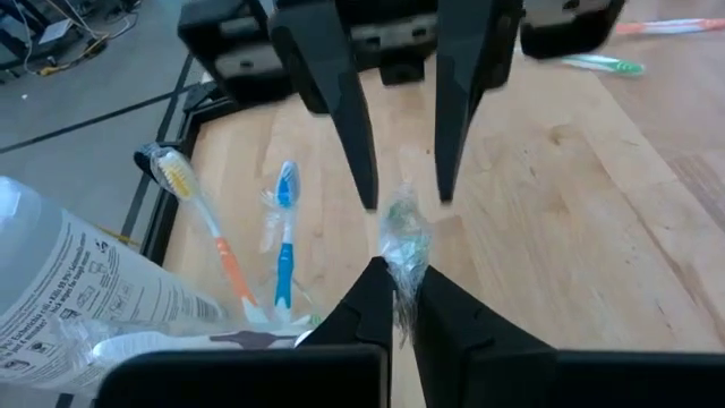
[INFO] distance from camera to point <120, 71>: 298 centimeters.
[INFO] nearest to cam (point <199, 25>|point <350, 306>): Point <350, 306>.
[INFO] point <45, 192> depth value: 225 centimeters.
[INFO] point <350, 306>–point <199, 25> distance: 13 centimeters.
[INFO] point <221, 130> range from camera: 56 centimeters.
